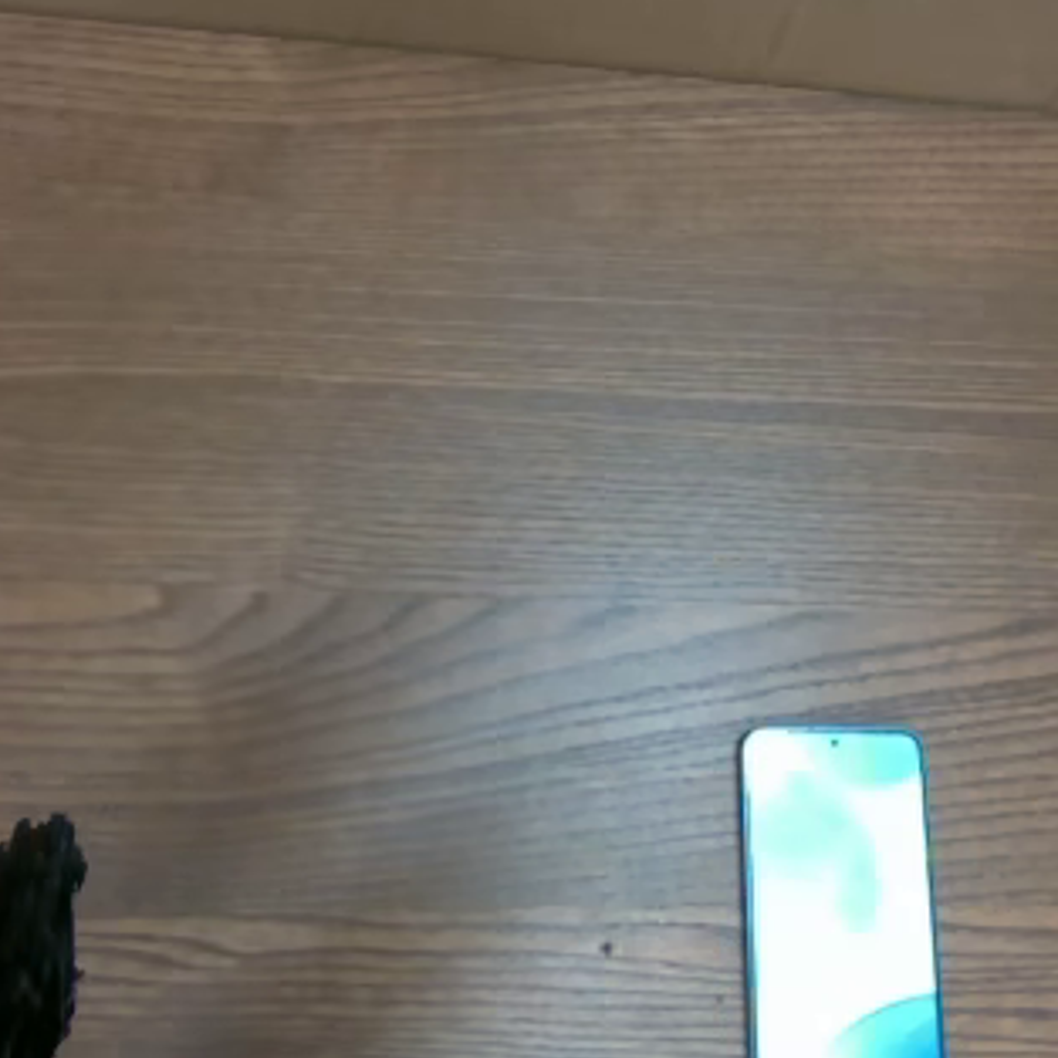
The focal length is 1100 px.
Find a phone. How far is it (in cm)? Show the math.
Location: (833, 782)
Edges: (749, 928), (934, 921)
Size in pixels = sqrt((934 - 749)^2 + (928 - 921)^2) = 185 px
Physical size ≈ 7.4 cm
Depth = focal length * physical size / size in pixels = 1100 * 7.4 / 185 = 44.0 cm
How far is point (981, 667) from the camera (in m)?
0.468
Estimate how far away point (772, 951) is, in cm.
42.0
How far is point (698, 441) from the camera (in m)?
0.476
